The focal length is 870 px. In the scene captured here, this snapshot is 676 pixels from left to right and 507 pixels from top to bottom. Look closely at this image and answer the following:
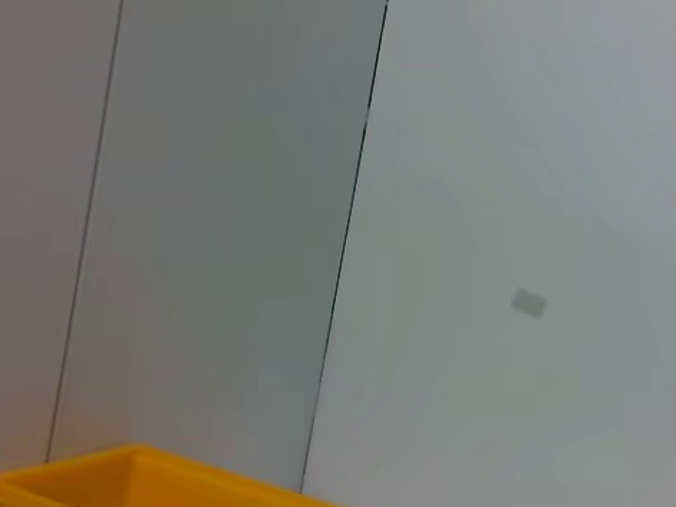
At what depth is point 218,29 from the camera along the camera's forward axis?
0.642 metres

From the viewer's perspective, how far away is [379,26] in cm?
92.8

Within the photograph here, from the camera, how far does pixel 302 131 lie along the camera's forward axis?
2.612 ft

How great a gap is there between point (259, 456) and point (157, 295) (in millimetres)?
269

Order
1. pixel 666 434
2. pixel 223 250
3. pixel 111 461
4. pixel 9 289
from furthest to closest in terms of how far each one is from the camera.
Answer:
pixel 666 434 > pixel 223 250 > pixel 111 461 > pixel 9 289

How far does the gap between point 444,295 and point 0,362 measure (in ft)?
1.661

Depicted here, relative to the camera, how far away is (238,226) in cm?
71.8

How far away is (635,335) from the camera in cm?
83.5

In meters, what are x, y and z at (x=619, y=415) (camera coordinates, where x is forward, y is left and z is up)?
(0.836, -0.269, -0.156)

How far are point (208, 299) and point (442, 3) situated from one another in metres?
0.426

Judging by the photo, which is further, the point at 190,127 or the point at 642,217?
the point at 642,217

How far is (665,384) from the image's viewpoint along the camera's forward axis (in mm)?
823

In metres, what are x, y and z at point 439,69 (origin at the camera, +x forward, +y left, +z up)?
(0.915, -0.106, 0.191)

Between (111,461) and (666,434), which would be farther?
(666,434)

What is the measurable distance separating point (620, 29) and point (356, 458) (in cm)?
50.8

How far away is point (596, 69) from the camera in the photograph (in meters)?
0.859

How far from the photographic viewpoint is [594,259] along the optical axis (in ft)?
2.795

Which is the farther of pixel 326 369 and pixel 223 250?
pixel 326 369

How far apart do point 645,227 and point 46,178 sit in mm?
566

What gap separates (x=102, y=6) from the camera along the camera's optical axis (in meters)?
0.526

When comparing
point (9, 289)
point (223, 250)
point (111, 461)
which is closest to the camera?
point (9, 289)

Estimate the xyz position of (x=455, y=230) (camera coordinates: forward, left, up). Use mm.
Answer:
(903, -121, 24)

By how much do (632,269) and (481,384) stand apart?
0.608 ft
